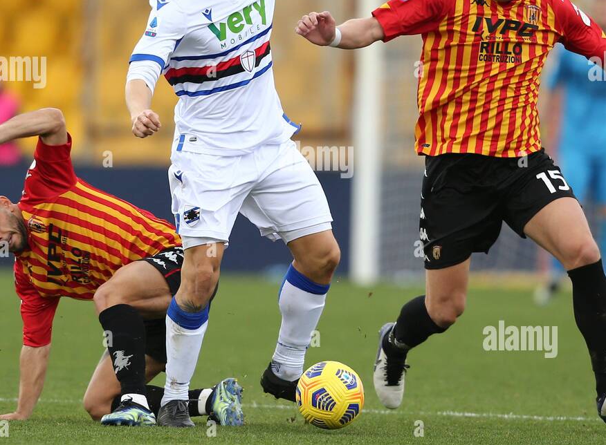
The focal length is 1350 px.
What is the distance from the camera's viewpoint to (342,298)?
39.2ft

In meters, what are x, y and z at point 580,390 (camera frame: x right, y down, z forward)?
(1.54, 0.93, 7.51)

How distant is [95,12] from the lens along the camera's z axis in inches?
641

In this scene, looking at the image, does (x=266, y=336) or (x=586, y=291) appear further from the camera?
(x=266, y=336)

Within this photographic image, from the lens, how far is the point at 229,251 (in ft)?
47.0

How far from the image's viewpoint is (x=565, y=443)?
5.49 m

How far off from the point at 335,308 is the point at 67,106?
6.24 m

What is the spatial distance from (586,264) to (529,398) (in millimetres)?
1491

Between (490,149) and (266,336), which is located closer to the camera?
(490,149)

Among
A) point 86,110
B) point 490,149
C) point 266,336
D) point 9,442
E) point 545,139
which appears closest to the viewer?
point 9,442

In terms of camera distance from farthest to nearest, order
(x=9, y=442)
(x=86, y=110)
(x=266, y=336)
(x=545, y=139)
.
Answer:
(x=86, y=110) → (x=545, y=139) → (x=266, y=336) → (x=9, y=442)

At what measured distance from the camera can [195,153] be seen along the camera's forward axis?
6.05 m

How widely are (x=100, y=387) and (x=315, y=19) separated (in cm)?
190

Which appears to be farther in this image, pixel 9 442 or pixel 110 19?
pixel 110 19

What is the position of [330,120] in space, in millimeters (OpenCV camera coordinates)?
(307, -1146, 15163)

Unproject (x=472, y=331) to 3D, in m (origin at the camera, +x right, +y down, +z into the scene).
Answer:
(1.25, 0.80, 9.92)

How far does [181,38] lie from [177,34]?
0.11 ft

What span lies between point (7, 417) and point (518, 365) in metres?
3.73

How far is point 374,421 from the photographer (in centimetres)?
625

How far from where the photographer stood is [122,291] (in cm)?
596

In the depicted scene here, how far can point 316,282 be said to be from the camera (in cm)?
625

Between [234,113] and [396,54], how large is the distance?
7.59 metres

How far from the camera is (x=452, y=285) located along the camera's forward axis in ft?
20.4
